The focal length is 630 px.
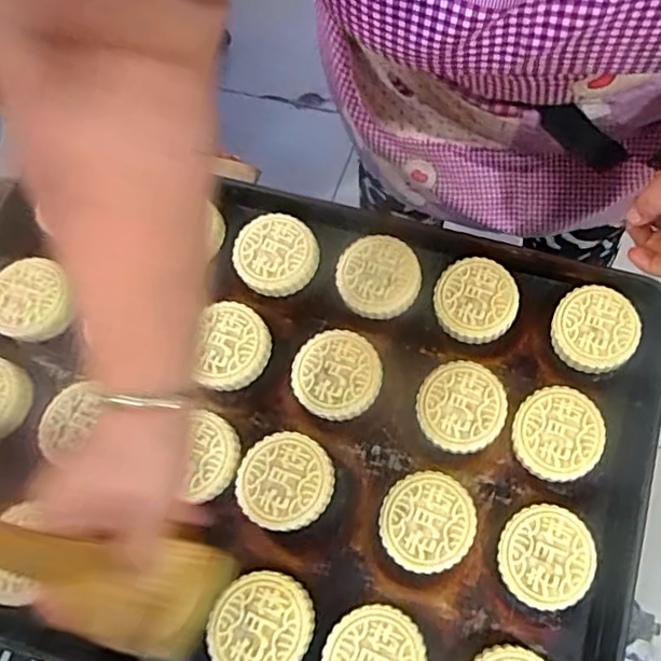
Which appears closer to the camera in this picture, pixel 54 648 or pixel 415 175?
pixel 54 648

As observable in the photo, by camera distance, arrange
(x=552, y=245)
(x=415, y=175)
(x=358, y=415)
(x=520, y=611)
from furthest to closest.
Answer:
(x=552, y=245)
(x=415, y=175)
(x=358, y=415)
(x=520, y=611)

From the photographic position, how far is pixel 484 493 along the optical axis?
48.8cm

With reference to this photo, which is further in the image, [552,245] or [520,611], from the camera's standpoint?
[552,245]

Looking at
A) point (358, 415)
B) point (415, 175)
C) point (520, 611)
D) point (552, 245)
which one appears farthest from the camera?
point (552, 245)

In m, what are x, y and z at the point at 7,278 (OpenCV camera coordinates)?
(-0.267, -0.046, 0.610)

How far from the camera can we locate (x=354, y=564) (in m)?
0.495

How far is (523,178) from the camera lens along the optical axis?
0.641 metres

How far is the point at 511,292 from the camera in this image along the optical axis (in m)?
0.513

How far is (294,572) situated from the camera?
49.8 cm

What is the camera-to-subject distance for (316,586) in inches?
19.36

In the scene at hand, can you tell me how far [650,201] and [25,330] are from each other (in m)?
0.525

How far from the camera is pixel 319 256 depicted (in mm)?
578

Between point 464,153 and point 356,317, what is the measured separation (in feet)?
0.739

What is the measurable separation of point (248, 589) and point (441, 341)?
24.2cm

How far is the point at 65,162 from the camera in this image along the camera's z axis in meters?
0.361

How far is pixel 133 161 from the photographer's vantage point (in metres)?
0.367

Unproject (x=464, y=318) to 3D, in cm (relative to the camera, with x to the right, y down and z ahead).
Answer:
(11.7, -1.0, 51.5)

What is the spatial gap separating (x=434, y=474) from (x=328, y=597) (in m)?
0.120

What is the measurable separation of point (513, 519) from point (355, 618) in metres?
0.134

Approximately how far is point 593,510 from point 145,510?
320mm

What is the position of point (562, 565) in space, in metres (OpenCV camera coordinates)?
(0.171, 0.169, 0.435)
